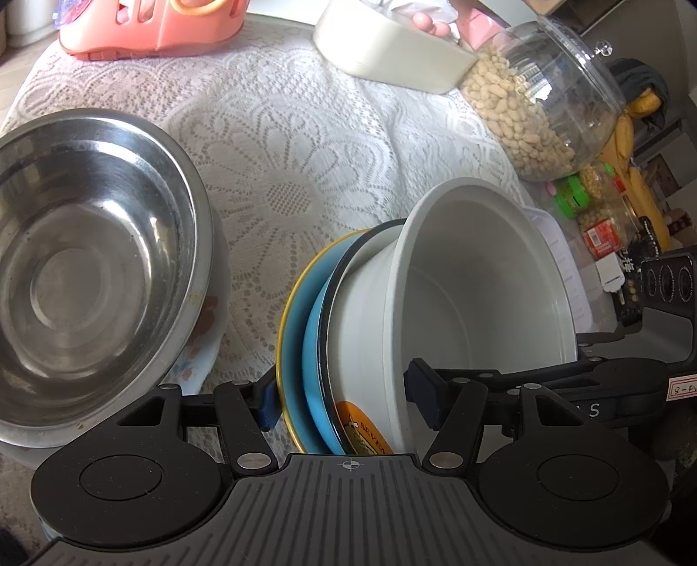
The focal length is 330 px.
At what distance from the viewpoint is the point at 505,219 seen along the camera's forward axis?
0.511 ft

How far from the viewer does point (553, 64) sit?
0.313 metres

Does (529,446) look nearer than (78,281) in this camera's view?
Yes

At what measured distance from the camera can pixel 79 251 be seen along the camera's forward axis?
13.4 cm

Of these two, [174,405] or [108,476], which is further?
[174,405]

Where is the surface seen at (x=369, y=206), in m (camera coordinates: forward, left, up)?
(0.256, -0.016, 0.066)

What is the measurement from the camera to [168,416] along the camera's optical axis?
0.234 ft

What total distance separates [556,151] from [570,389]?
0.415m

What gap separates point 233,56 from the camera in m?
0.257

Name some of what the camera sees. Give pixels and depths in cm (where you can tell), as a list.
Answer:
- blue plate (315, 348)
- lace tablecloth (283, 144)
- white tub (384, 52): 30.2 cm
- yellow-rimmed plate (288, 348)
- white bowl (479, 296): 18.6 cm
- dark-rimmed white dish (370, 249)

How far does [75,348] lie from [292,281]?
137mm

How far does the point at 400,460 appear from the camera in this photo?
0.061m

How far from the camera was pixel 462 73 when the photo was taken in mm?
380

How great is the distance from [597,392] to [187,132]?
298 mm

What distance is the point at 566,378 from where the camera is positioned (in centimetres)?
12.3

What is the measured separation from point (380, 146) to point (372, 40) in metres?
0.139

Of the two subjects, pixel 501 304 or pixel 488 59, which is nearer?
pixel 501 304

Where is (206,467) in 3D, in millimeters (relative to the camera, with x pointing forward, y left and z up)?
(55, 29, -37)
